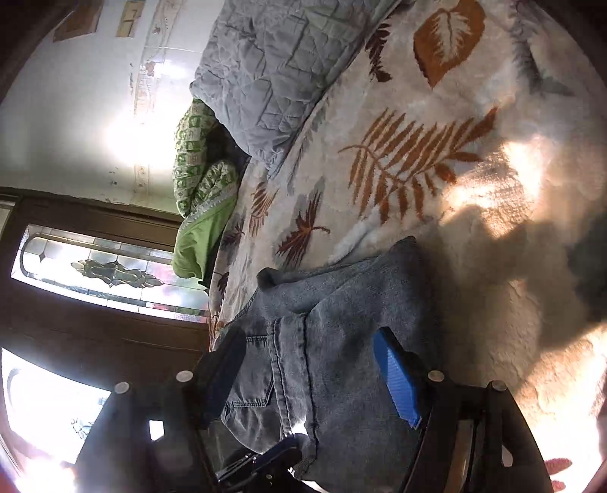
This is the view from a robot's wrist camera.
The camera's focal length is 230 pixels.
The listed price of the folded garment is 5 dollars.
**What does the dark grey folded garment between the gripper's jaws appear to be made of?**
It appears to be made of denim.

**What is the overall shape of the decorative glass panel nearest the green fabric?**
A long, narrow panel

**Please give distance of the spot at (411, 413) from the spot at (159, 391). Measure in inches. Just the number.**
3.7

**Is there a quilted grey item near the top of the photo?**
Yes, there is.

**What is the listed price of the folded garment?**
5 dollars

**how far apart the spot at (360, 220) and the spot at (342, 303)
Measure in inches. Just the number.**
3.3

